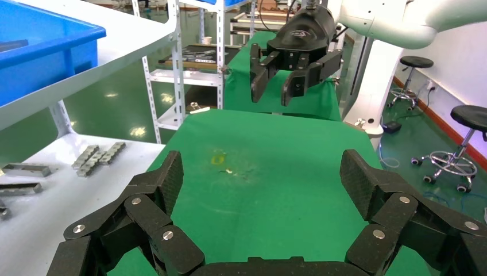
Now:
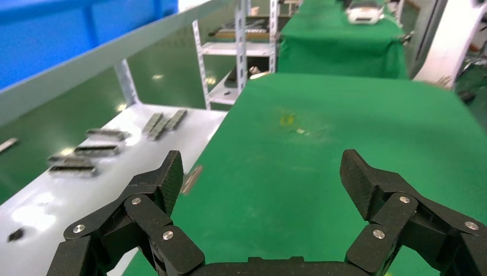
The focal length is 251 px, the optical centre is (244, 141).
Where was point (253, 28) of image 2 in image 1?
[203, 58]
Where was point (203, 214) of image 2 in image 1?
[118, 264]
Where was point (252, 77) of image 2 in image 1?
[192, 113]
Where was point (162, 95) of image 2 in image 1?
[110, 116]
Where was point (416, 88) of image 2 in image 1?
[339, 129]
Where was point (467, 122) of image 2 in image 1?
[373, 163]
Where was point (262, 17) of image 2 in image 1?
[213, 47]
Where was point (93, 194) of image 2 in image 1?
[0, 242]
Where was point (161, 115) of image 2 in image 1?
[96, 147]
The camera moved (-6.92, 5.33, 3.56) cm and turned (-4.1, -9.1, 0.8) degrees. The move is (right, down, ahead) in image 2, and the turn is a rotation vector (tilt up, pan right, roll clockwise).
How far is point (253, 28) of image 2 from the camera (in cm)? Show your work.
Match in image 1: (203, 58)
Lens distortion: small
With the camera's turn undone = (203, 58) rotated by (4.1, 9.1, -0.8) degrees = (241, 39)
Shift in x = 241 - 253 = -12 px
Pixels from centre = 241 - 244 = -3 px
Depth = (focal length * move right - pixels from centre * move ahead) / shift = (251 * (-6.92) - (-3) * 3.56) / (-12) = (-1736.92 - (-10.68)) / (-12) = -1726.24 / (-12) = 143.9 cm
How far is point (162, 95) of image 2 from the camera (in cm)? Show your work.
Match in image 1: (110, 116)
Lens distortion: small
With the camera's turn undone = (110, 116) rotated by (4.1, 9.1, -0.8) degrees = (156, 101)
Shift in x = 156 - 162 = -6 px, too small to triangulate
Depth: about 243.2 cm
